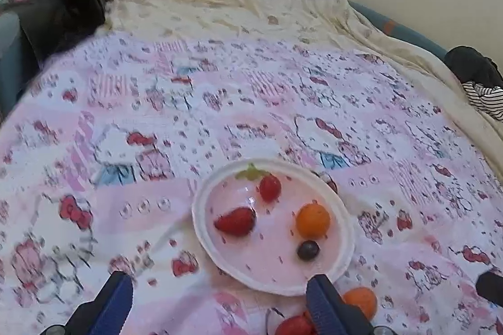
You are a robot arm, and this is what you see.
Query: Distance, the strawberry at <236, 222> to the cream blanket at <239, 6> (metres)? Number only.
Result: 1.252
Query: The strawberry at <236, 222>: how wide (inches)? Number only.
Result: 1.7
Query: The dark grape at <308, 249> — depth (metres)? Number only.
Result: 0.303
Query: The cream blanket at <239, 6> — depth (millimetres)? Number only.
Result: 1086
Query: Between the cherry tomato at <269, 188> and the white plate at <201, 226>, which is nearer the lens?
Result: white plate
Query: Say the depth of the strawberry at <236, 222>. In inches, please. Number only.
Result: 12.1
